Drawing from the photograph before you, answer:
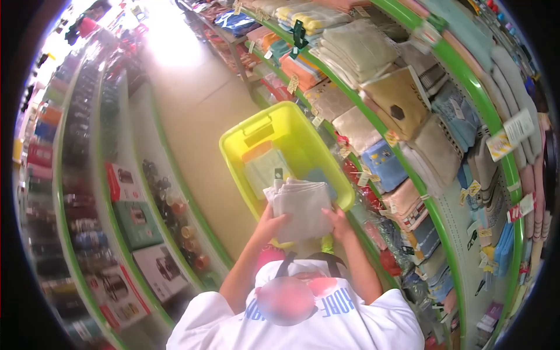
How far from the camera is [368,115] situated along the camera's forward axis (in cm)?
46.5

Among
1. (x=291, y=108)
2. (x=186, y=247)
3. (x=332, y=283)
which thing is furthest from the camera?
(x=186, y=247)

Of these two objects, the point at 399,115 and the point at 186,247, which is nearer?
the point at 399,115

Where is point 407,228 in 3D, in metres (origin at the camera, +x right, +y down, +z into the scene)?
(0.515, 0.244, 0.590)

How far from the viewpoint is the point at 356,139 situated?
68.9cm

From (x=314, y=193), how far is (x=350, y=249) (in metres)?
0.218

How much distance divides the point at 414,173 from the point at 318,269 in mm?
423

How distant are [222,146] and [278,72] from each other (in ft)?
1.666

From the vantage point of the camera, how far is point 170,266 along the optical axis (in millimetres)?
788

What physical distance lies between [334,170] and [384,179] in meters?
0.210

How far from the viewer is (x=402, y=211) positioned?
58.2 centimetres

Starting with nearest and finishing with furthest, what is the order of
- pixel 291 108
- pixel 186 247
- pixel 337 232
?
1. pixel 337 232
2. pixel 291 108
3. pixel 186 247

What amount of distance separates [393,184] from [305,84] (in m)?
0.575

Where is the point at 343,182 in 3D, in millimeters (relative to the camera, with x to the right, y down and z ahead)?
(236, 47, 690)

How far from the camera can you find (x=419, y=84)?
1.210ft

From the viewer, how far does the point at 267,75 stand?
3.704ft

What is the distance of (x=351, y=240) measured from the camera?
0.484 metres

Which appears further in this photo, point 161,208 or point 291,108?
point 161,208

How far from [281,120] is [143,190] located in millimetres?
1068

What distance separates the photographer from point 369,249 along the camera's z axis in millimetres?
1242

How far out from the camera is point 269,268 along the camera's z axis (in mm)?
590

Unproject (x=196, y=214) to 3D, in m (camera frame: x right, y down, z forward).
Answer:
(-0.751, 0.371, 1.347)

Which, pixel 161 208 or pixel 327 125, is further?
pixel 161 208
